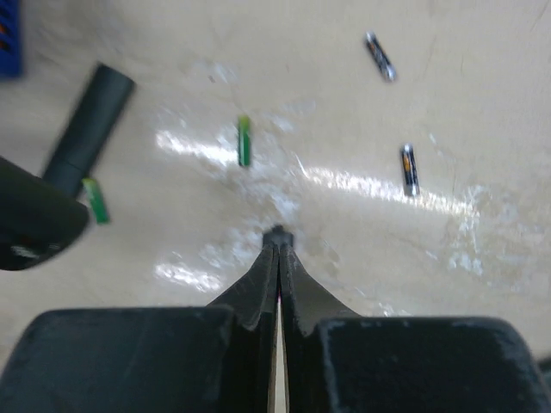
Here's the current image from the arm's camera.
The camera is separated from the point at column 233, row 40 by 30.3 cm.
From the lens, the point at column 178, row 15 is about 30.7 cm away.
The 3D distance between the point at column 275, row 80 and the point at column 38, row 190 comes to 21.5 cm.
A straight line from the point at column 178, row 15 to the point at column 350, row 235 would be 25.3 cm long.
